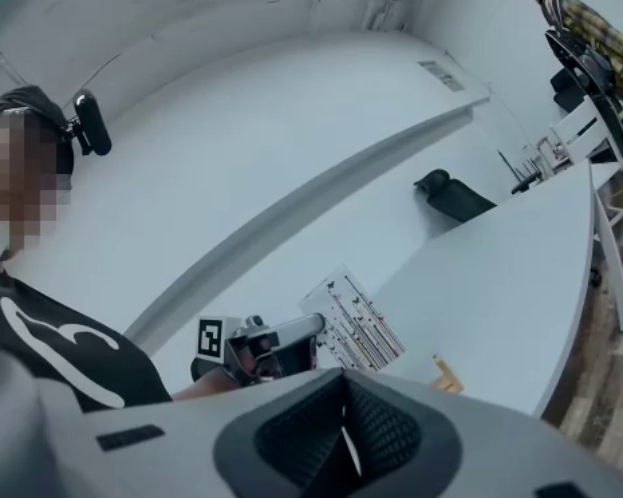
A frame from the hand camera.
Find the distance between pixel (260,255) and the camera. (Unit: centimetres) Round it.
Roughly 111 cm

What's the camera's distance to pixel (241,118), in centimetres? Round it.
Roughly 118 cm

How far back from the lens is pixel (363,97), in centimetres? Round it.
Roughly 128 cm

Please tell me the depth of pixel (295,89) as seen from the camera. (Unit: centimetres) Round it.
Roughly 127 cm

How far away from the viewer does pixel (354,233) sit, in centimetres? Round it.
Roughly 115 cm

